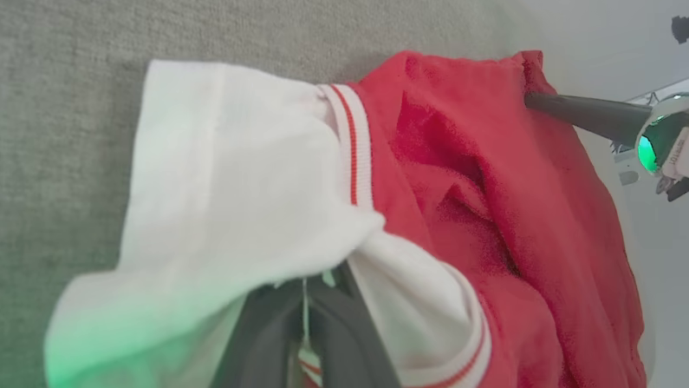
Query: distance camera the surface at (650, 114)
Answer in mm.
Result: 271 millimetres
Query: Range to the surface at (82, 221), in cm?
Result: 8 centimetres
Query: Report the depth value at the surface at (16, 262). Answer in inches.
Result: 3 inches
